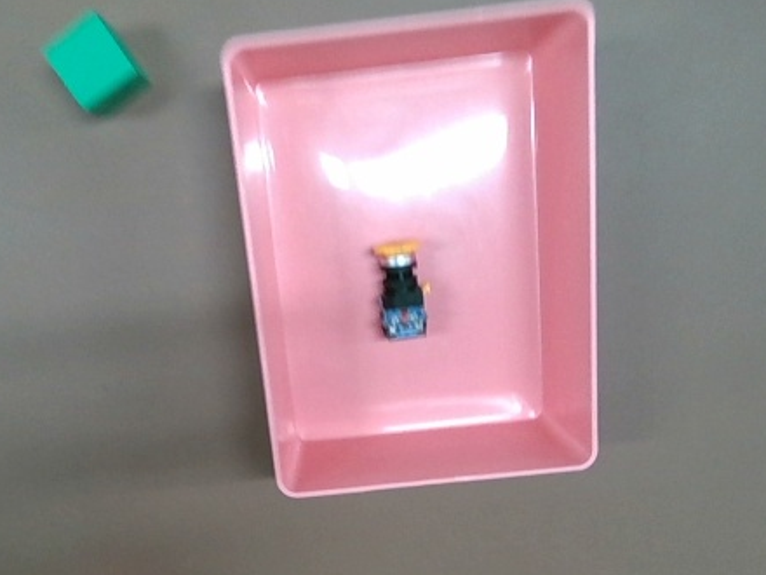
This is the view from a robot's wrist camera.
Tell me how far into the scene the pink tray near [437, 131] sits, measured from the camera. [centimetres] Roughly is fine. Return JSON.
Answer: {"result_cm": 53}
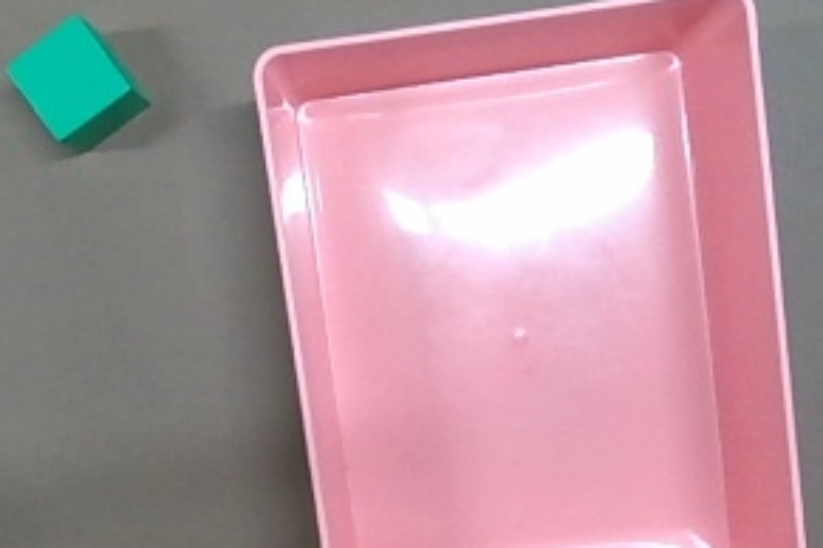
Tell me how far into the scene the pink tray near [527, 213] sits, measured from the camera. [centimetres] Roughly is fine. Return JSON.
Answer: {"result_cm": 62}
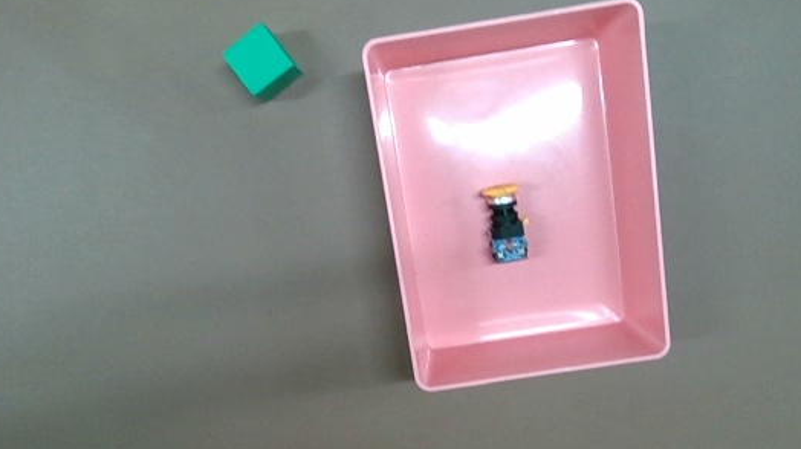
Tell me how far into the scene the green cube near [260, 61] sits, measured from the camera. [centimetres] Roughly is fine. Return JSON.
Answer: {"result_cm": 56}
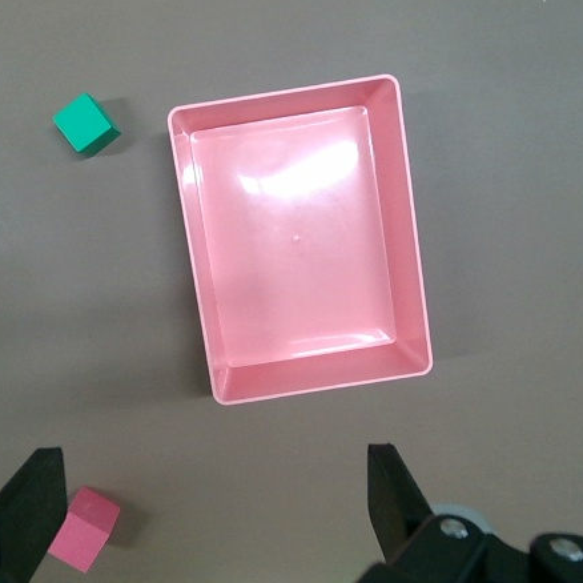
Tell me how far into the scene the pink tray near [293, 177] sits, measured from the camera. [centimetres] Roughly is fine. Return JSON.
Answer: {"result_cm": 63}
